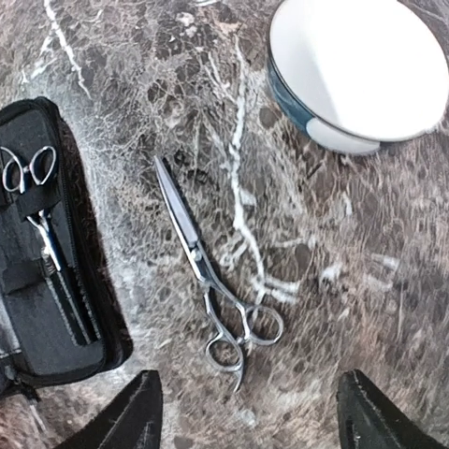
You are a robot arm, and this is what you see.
(1) From the camera's own point of view, is the white bowl located at 360,71 toward its left or right?
Solution: right
(2) To tow the black case located at 25,281 further from the centre of the photo, which side of it should the rope be tied to, right or left?
Solution: left
